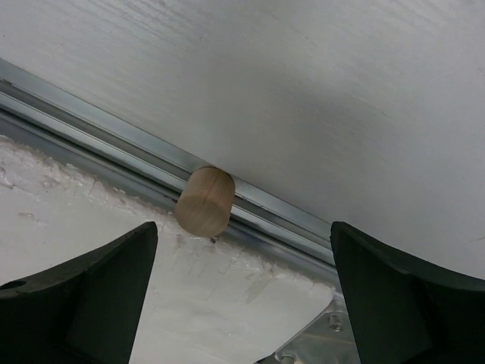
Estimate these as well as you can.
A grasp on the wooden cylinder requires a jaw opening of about 1.0in.
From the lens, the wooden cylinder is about 5.5in away.
